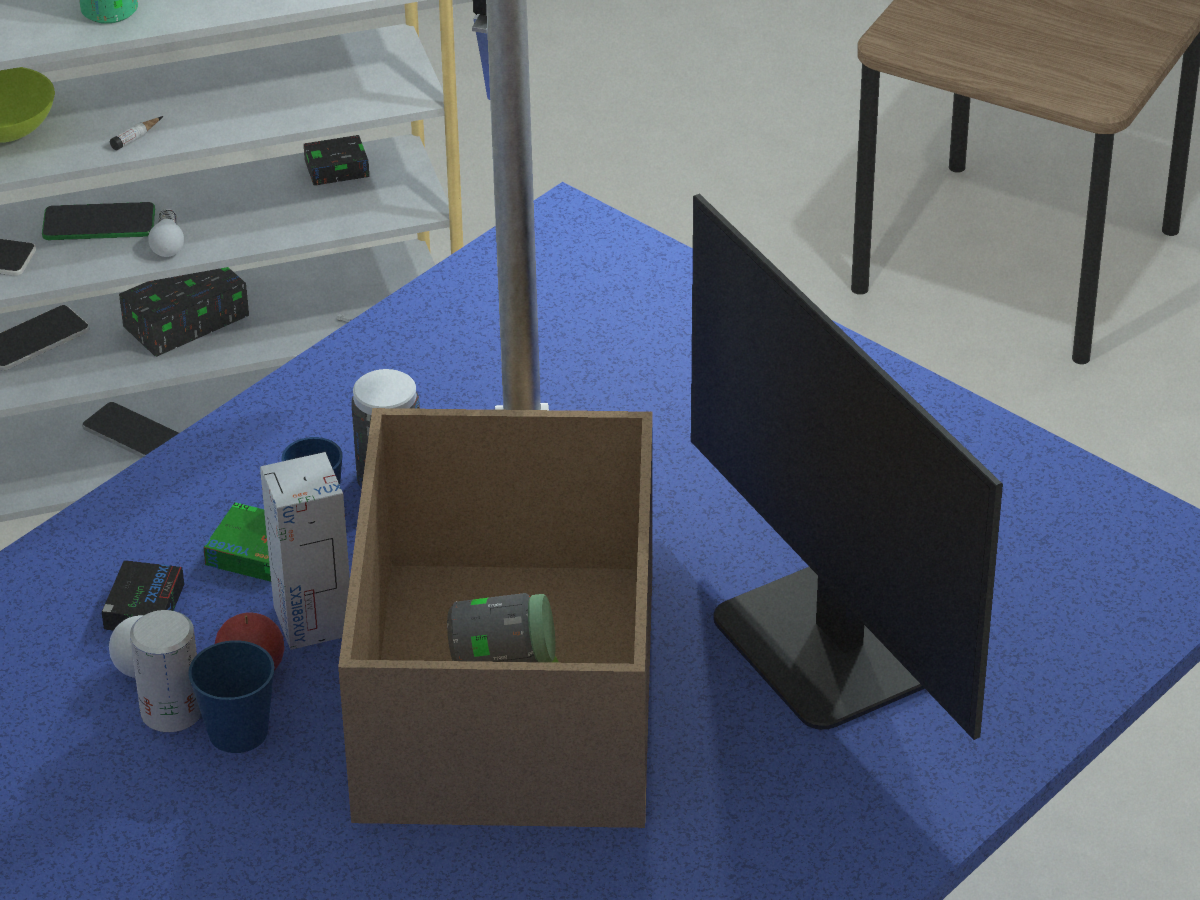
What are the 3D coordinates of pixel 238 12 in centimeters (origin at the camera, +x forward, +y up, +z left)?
(453.4, 59.3, 49.0)

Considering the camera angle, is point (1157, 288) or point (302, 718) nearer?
point (302, 718)

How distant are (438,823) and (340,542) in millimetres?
329

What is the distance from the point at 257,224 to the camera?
4818mm

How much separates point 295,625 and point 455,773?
12.68 inches

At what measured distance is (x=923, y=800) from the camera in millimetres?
3431

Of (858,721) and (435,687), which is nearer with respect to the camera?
(435,687)

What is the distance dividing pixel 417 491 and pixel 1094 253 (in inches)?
68.48

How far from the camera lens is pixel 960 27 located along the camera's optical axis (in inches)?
200.40

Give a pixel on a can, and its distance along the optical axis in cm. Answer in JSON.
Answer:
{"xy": [165, 670], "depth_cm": 345.3}

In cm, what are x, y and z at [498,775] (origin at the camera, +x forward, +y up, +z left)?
(336.3, -32.7, 10.2)

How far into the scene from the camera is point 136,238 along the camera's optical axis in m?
4.79

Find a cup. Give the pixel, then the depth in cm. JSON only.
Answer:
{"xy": [234, 693], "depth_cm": 352.3}

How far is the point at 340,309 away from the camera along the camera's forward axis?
4.98 m

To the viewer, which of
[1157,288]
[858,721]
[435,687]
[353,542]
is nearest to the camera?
[435,687]

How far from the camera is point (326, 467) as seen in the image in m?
3.53

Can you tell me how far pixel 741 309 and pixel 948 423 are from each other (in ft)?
1.59

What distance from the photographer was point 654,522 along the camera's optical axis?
3.77 metres

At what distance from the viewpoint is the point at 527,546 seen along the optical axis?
12.090 feet
